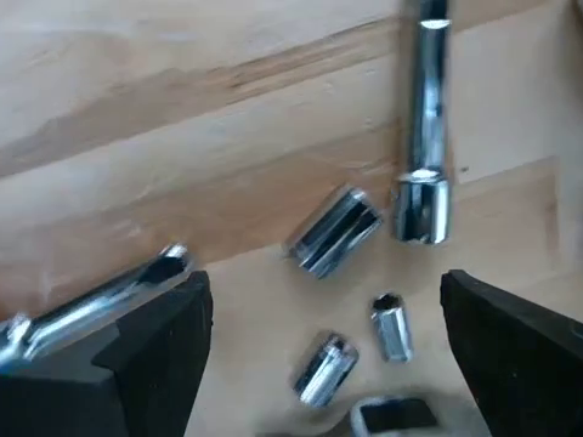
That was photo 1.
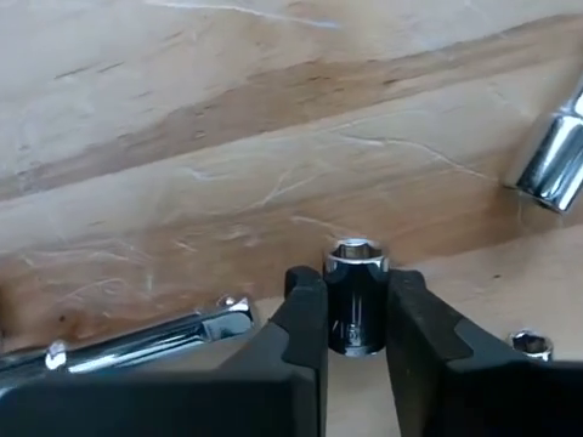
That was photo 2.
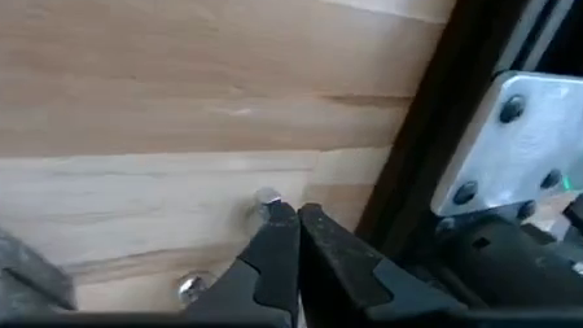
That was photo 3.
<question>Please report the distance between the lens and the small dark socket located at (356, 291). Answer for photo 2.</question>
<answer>3.6 inches</answer>
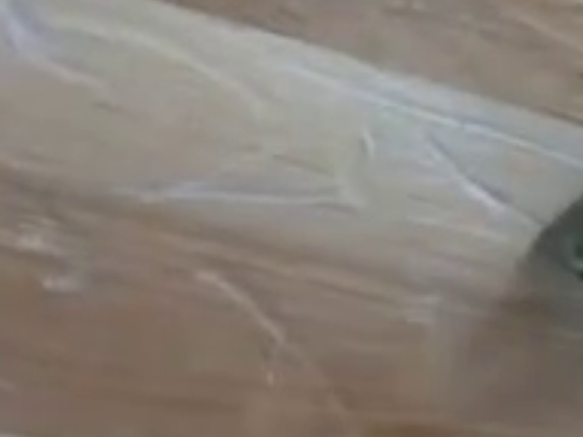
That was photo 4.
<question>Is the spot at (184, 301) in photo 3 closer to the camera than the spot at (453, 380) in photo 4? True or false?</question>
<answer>false</answer>
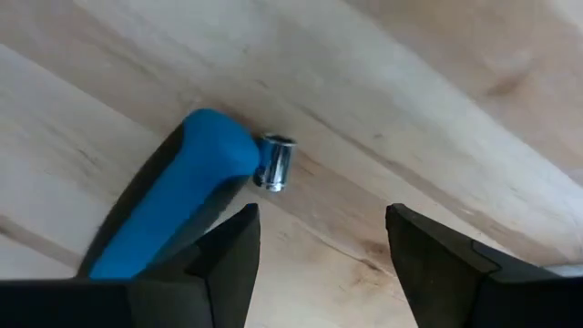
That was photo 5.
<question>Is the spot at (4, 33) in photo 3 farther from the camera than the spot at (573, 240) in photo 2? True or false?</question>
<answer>false</answer>
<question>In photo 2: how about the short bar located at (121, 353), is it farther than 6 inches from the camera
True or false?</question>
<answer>false</answer>
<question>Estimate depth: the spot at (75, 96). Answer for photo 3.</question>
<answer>3.4 inches</answer>
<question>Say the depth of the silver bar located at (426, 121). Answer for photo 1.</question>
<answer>4.3 inches</answer>
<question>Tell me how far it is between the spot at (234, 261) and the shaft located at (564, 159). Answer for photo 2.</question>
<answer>3.2 inches</answer>
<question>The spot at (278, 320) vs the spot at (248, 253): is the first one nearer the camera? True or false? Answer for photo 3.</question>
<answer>true</answer>
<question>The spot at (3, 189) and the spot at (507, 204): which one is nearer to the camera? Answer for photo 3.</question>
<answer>the spot at (3, 189)</answer>
